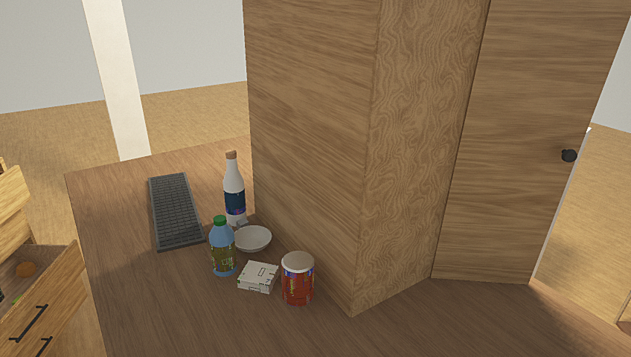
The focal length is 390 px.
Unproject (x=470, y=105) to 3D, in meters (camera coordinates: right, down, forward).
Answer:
(0.305, -0.143, 0.763)

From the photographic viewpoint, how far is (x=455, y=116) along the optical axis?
0.768 metres

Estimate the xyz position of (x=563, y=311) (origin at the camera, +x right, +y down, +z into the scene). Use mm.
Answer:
(573, 306, 895)

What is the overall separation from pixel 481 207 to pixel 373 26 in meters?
0.502

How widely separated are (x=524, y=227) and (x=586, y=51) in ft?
1.273

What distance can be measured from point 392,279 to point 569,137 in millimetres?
472

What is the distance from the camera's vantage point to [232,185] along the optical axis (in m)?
1.090

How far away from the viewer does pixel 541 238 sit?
89.7cm

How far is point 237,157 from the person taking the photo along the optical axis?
5.163ft

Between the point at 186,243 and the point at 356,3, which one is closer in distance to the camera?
the point at 356,3

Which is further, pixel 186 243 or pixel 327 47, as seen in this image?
pixel 186 243

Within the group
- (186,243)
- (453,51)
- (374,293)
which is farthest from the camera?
(186,243)

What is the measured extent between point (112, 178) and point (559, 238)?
2547 millimetres

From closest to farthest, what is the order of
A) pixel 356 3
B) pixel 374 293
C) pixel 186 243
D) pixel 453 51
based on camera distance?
pixel 356 3, pixel 453 51, pixel 374 293, pixel 186 243

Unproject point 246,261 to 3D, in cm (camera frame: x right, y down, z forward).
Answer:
(-18.1, 21.8, 102.0)

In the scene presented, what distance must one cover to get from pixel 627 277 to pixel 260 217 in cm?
217.9

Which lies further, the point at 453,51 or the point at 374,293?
the point at 374,293

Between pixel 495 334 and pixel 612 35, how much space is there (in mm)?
622

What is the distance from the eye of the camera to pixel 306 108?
2.627 feet

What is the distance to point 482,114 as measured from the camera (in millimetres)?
770

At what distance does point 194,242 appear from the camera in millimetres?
1068

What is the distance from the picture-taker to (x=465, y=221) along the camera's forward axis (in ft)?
2.921

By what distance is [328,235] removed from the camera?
0.853 meters
